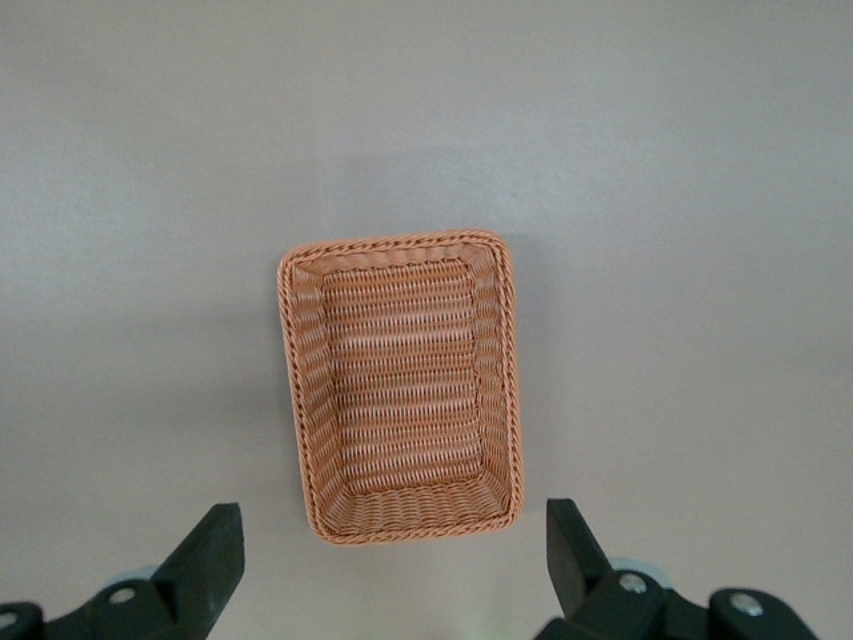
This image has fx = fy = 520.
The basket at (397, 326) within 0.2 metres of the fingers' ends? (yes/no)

no

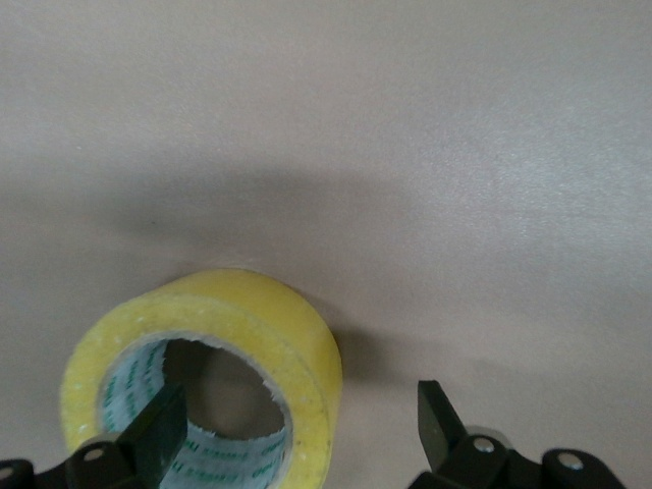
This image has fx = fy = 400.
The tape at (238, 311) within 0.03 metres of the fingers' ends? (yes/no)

no

